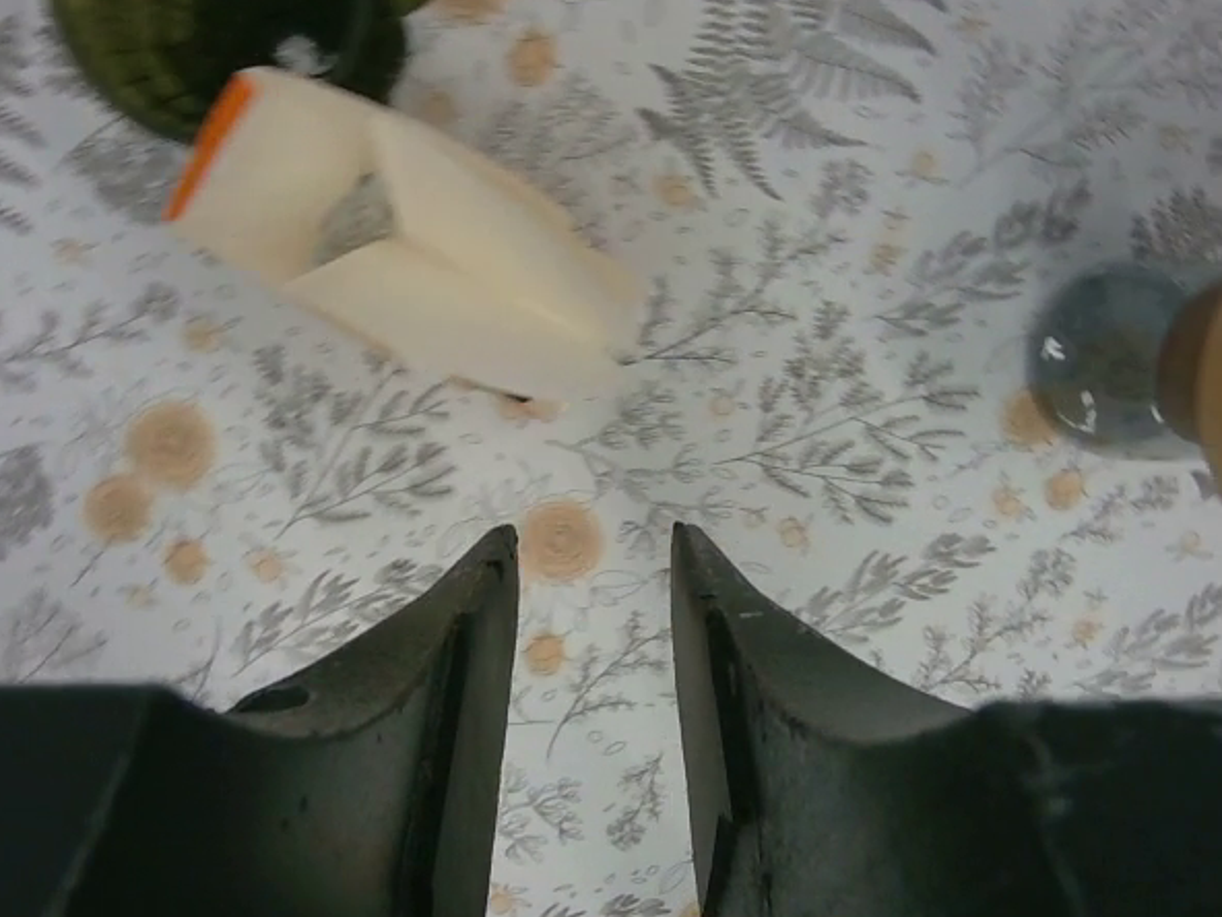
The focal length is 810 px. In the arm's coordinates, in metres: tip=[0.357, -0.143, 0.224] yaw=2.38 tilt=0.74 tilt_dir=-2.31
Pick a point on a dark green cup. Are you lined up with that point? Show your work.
Dark green cup: at (137, 23)
Spot straight below the gripper: (608, 419)
Gap right in the image ≈ -0.168 m
Gap up in the image ≈ 0.151 m
Image right, in the arm's axes = (cos(yaw), sin(yaw)) = (cos(2.38), sin(2.38)) = (-0.724, 0.690)
Image up, in the arm's axes = (-sin(yaw), cos(yaw)) = (-0.690, -0.724)
Move = gap right × image right + gap up × image up = -0.168 × (-0.724, 0.690) + 0.151 × (-0.690, -0.724) = (0.017, -0.225) m
New position = tip + move = (0.357, -0.143) + (0.017, -0.225) = (0.374, -0.368) m
Distance to move = √(0.017² + (-0.225)²) = 0.226 m
Lined up (within 0.02 m)? 0.226 ≥ 0.02, so no
